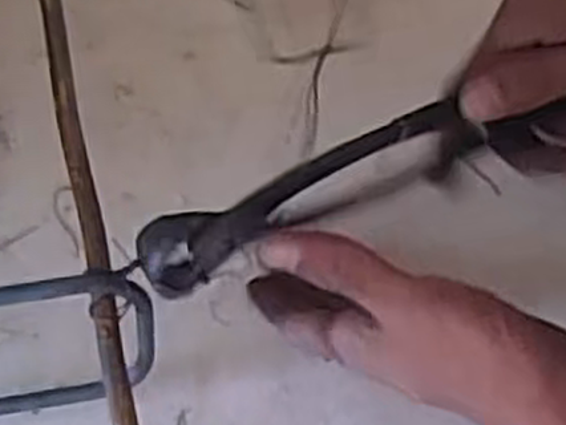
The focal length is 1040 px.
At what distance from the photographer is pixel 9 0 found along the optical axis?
1.661 feet

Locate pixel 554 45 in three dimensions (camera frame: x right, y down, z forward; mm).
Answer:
(98, -60, 376)

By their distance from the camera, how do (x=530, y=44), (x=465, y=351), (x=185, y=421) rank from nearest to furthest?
1. (x=465, y=351)
2. (x=530, y=44)
3. (x=185, y=421)

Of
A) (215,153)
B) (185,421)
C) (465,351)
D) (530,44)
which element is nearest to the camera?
(465,351)

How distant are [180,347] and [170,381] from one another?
15mm

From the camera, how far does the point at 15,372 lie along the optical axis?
437mm

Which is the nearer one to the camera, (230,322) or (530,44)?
(530,44)

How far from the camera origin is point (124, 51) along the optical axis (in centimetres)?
50.3

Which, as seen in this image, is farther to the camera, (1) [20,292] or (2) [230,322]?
(2) [230,322]

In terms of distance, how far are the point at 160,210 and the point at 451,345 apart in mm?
180

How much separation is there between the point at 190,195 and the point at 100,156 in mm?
47

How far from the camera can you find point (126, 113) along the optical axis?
492 millimetres

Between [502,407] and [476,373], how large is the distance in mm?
14

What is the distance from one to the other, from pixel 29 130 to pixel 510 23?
8.81 inches

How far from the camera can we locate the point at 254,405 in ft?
1.449

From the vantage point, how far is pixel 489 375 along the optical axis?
340 millimetres

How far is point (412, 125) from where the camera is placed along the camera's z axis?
0.383 m

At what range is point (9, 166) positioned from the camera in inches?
18.54

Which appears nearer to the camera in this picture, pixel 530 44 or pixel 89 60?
pixel 530 44

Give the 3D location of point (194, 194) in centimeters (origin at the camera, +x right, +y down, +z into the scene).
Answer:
(-4.1, -0.8, 48.0)

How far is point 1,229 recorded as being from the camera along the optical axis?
46.3 cm

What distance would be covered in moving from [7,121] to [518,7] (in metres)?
0.238

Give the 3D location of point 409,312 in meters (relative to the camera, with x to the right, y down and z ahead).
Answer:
(0.042, 0.033, 0.343)
